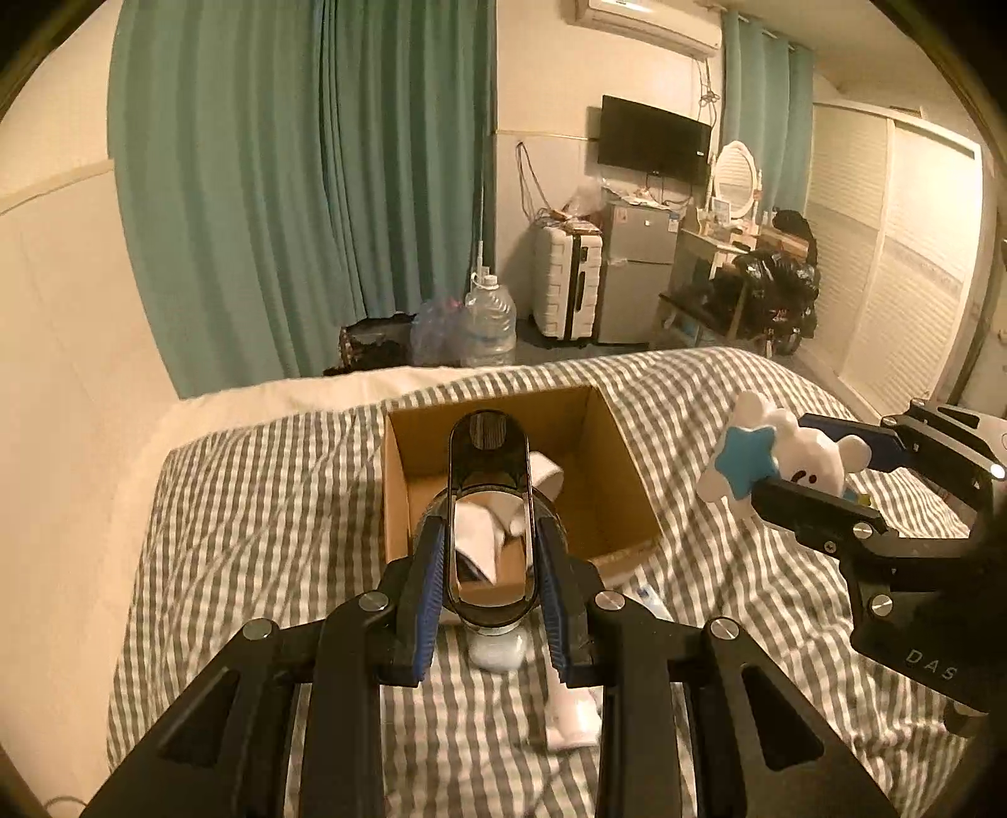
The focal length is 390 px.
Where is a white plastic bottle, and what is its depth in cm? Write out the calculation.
Location: (491, 328)
Endpoints: (464, 316), (515, 320)
Span in the image = sqrt((515 - 464)**2 + (320 - 316)**2) = 51 px
Physical span ~ 22.8 cm
Distance from the camera = focal length * physical span / span in the image = 390 * 22.8 / 51 = 174.4 cm
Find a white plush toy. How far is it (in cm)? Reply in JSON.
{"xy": [763, 441], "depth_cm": 11.5}
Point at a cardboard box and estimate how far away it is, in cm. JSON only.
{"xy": [603, 504], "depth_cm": 38.8}
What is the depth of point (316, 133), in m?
1.413
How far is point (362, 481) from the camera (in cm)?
43.0
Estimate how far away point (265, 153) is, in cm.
96.9
